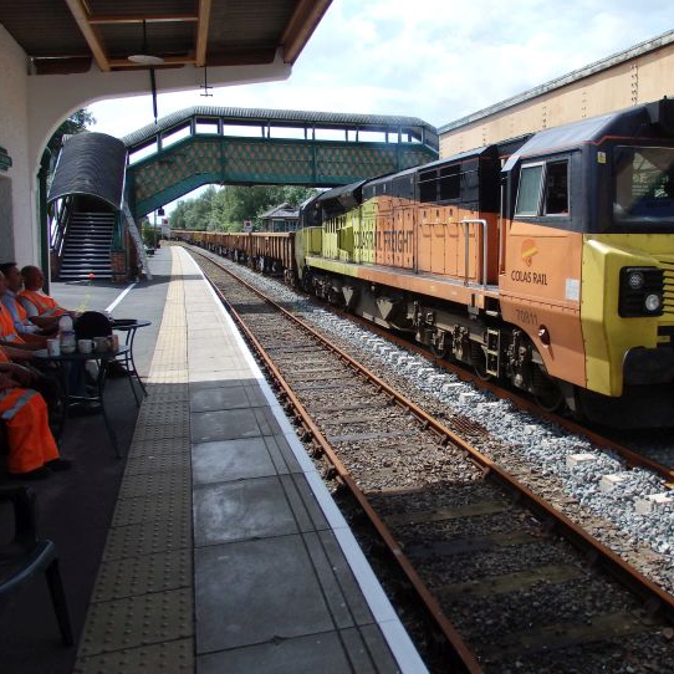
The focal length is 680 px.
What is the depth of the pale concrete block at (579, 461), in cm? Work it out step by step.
Edges: (566, 461), (596, 456)
Real span: about 28.7 cm
Span in pixels = sqrt((596 - 566)^2 + (461 - 456)^2) = 30 px
Distance from the camera = focal length * real span / span in pixels = 680 * 28.7 / 30 = 650.5 cm
